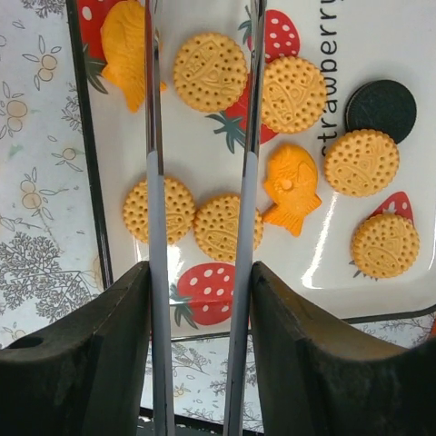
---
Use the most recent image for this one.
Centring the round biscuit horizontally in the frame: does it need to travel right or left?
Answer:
Left.
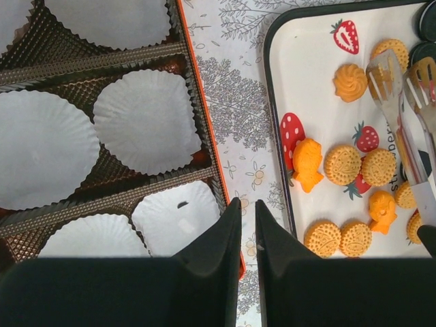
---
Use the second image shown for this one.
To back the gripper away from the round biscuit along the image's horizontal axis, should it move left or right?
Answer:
Left.
